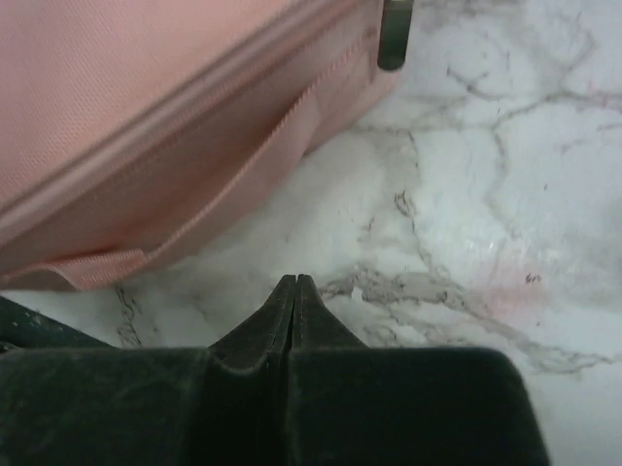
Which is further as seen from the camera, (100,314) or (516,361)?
(100,314)

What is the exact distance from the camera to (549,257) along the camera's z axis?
177 millimetres

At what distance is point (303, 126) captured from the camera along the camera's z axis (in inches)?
5.71

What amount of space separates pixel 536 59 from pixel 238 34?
0.527 feet

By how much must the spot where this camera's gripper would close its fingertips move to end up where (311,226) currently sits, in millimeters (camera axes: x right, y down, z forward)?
(5, -24, 50)

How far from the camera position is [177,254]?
16.8 centimetres

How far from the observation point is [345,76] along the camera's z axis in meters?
0.138

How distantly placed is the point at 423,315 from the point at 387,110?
106mm

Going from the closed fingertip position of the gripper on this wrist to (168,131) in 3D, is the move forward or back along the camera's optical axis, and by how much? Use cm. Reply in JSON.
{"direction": "back", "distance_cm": 3.4}

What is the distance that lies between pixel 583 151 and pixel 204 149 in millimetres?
174

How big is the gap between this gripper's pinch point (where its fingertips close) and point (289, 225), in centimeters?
5.8

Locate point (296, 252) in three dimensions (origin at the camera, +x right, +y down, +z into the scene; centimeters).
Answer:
(-0.9, 0.9, 19.9)

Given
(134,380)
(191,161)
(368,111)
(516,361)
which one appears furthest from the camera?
(368,111)

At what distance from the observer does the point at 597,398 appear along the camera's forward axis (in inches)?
6.59

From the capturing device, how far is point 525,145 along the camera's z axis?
7.29 inches

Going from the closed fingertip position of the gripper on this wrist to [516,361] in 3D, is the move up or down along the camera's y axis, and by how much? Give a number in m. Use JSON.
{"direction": "down", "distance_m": 0.039}

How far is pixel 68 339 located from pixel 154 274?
2.65 inches

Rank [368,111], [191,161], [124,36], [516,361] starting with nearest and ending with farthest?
[124,36] < [191,161] < [516,361] < [368,111]

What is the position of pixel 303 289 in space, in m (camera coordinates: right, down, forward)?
(-0.003, 0.018, 0.125)

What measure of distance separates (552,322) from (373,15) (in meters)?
0.153

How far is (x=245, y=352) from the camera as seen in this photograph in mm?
76

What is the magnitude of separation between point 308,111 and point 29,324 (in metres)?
0.214

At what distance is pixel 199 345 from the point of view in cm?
20.2

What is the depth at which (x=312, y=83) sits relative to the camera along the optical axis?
130 millimetres

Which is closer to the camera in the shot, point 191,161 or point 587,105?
point 191,161

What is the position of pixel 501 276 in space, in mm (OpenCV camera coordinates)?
(89, 20, 180)

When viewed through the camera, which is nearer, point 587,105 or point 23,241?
point 23,241
